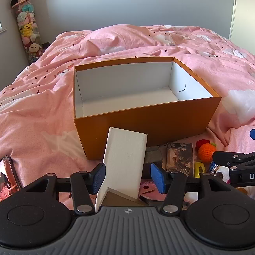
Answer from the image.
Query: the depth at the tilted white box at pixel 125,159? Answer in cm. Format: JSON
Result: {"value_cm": 19.3}
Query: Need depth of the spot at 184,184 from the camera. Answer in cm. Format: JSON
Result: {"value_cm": 8.0}
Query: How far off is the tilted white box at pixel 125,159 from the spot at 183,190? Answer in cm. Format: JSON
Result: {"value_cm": 12.4}
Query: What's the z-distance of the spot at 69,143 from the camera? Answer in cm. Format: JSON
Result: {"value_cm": 29.1}
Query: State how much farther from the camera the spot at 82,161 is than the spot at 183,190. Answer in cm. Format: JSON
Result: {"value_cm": 19.1}
